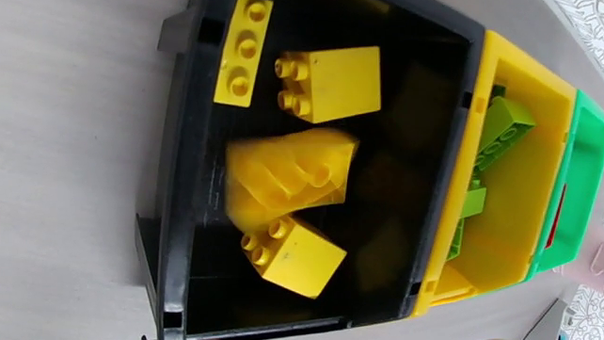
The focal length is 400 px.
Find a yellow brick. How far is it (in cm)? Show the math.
Location: (329, 85)
Opposite edges: (284, 88), (380, 82)
Span in the image = √((380 - 284)² + (88 - 82)²) = 96 px
Actual span ≈ 4.4 cm
Distance from the camera = focal length · actual span / span in the image = 400 · 4.4 / 96 = 18.3 cm
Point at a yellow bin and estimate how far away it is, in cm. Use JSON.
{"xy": [499, 242], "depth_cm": 26.5}
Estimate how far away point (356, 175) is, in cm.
20.8
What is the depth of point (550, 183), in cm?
23.7
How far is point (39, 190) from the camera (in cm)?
13.6
